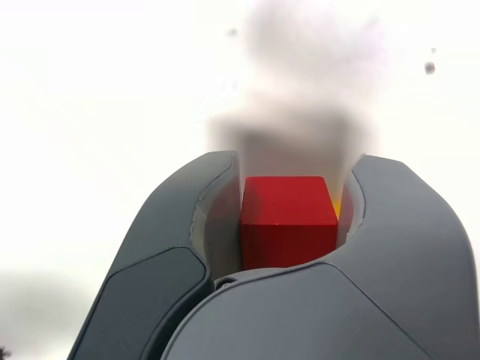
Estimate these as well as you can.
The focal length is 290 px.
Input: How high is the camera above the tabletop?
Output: 178 mm.
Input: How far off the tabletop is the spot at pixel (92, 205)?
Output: 0 mm.
